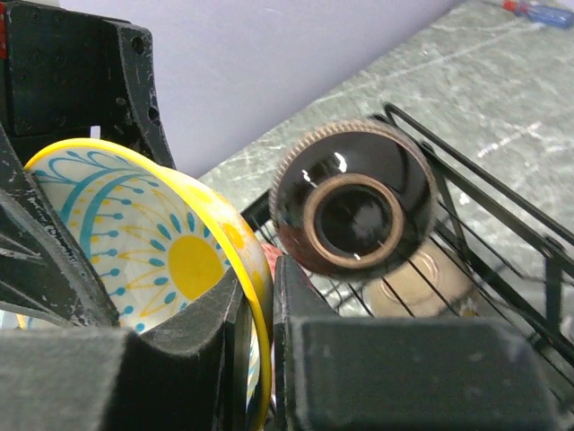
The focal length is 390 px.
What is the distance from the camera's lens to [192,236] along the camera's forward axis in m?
0.163

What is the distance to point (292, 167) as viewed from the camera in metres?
0.241

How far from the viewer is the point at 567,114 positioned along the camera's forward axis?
1.562 feet

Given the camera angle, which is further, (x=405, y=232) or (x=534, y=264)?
(x=534, y=264)

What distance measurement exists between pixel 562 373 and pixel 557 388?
14mm

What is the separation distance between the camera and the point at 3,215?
5.19 inches

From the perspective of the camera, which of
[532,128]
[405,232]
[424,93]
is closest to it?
[405,232]

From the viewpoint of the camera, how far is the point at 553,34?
538mm

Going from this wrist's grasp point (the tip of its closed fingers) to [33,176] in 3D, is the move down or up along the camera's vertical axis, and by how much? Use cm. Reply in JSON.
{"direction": "up", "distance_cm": 3.1}

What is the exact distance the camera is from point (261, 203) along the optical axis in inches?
22.22

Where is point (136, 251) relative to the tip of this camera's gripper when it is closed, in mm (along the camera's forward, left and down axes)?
(19, 58, -2)

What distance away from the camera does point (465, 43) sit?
0.605 metres

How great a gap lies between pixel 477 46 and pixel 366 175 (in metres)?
0.508

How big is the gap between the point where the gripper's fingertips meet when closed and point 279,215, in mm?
104

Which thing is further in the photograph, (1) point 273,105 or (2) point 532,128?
(1) point 273,105

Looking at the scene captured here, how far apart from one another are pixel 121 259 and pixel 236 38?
0.534 meters

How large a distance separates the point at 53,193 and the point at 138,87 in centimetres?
6.4

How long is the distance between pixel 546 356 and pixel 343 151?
30.7cm

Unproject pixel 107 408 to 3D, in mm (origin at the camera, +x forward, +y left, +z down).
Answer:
(31, 14, 15)

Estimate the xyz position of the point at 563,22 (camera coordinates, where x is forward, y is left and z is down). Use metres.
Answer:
(0.530, -0.379, -0.263)

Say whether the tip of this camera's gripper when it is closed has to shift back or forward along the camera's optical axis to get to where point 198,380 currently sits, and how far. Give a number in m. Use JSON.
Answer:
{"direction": "back", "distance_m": 0.099}

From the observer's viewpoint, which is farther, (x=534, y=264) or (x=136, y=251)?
(x=534, y=264)

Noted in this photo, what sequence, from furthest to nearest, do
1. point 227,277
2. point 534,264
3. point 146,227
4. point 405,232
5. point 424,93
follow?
point 424,93 → point 534,264 → point 405,232 → point 146,227 → point 227,277

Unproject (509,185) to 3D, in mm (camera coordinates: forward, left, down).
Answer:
(470, -269, -36)

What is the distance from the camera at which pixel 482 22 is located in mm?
607

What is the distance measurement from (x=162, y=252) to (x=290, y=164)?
104 millimetres

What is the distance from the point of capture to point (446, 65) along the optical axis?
60.3 cm
